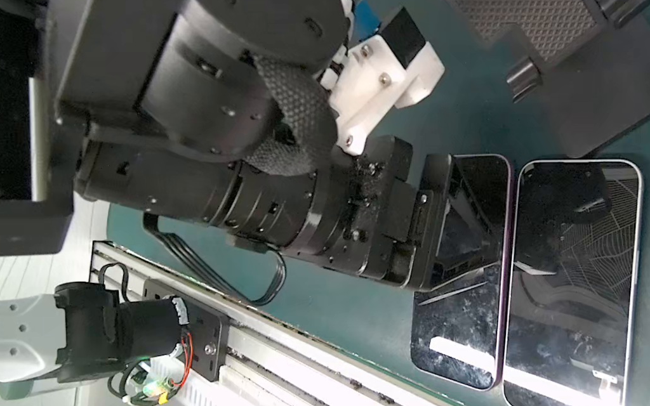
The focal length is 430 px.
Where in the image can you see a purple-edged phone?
[460,278]

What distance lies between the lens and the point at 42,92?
17.1 centimetres

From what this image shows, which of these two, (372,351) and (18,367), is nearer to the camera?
(372,351)

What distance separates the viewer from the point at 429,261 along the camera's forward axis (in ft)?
0.647

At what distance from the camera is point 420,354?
30.8 centimetres

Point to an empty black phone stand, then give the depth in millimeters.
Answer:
[539, 0], 186 millimeters

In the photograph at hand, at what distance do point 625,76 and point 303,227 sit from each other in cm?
19.5

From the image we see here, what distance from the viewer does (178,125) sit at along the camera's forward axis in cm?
14.5

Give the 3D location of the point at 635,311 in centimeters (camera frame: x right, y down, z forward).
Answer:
(17.0, 5.6, 20.4)

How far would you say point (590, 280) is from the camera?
22.0cm

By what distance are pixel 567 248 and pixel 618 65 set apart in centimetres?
10.3

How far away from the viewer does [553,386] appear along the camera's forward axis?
0.233 metres

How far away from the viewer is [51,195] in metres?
0.156

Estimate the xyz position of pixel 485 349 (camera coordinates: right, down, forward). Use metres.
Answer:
(0.109, 0.092, 0.270)

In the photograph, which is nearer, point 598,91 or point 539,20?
point 539,20

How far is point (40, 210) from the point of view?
0.504 ft

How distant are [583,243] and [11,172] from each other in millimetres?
254

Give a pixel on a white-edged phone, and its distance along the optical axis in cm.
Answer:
[571,297], 22.8 cm

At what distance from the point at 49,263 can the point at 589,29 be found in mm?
831

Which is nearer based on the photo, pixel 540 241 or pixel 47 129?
pixel 47 129
